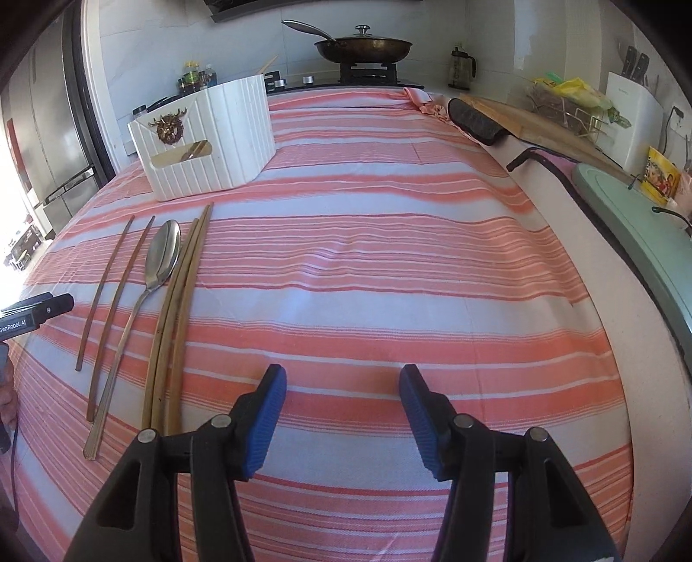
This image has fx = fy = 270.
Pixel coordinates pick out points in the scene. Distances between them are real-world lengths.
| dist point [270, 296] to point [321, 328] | 1.6 inches |
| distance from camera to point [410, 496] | 3.4 inches |
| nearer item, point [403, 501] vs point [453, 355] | point [403, 501] |
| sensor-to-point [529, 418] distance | 3.8 inches |
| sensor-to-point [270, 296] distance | 6.3 inches |
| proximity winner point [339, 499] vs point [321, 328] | point [339, 499] |
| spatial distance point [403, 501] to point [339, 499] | 1.0 inches |
